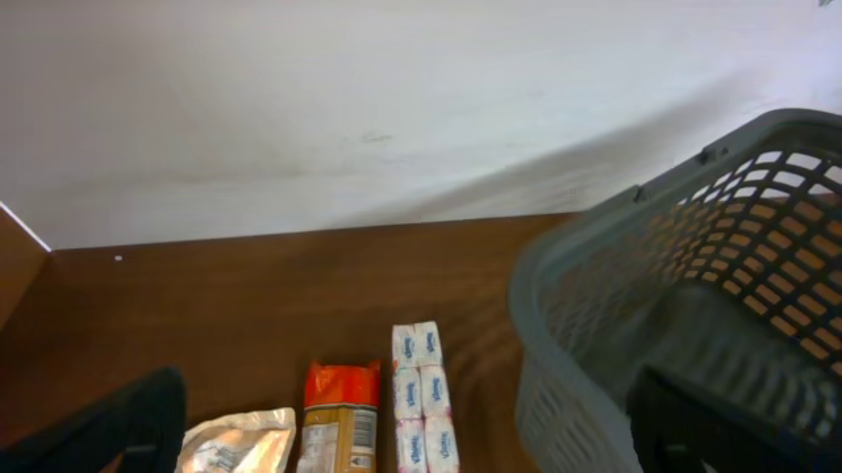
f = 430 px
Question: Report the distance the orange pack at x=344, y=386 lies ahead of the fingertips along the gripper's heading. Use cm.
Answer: 29.1 centimetres.

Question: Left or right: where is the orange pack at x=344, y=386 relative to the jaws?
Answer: Left.

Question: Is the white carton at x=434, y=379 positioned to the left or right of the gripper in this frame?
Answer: Right.

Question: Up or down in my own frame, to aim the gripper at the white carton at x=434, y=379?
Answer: Down.

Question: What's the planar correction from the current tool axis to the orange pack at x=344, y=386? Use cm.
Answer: Left: 9.0 centimetres and down: 29.5 centimetres.

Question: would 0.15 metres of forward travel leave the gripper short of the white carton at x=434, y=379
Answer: Yes.

